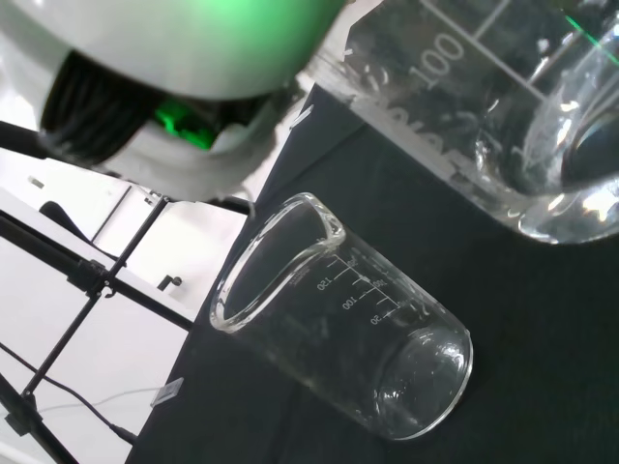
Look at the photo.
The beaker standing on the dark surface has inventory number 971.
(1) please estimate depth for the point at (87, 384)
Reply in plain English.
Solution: That's 1477 millimeters.
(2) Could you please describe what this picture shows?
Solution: A clear graduated beaker stands on a dark surface, with another clear beaker close to the camera beside a white gripper part, and black frame bars in the background.
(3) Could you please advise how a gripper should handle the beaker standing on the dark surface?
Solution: Grip it gently around its sides and keep it steady, as glassware can break easily.
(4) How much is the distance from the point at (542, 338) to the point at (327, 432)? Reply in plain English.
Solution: Roughly 125 millimeters.
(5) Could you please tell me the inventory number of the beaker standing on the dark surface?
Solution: 971
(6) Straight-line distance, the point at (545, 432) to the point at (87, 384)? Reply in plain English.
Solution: Somewhere around 1454 millimeters.
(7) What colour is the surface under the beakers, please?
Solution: Black or very dark grey
